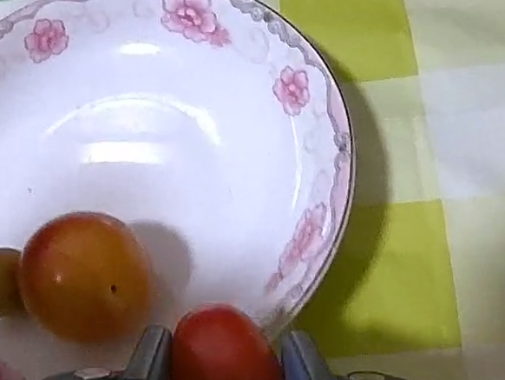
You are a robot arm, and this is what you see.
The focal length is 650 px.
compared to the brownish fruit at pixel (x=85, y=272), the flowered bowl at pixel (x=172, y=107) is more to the right in this shot.
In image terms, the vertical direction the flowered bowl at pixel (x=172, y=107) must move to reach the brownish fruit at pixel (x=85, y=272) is down.
